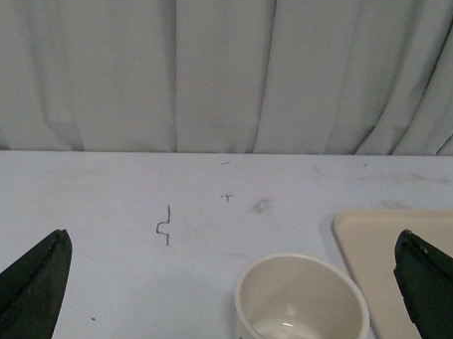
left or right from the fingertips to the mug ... right
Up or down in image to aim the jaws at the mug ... down
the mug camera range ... 36.2 cm
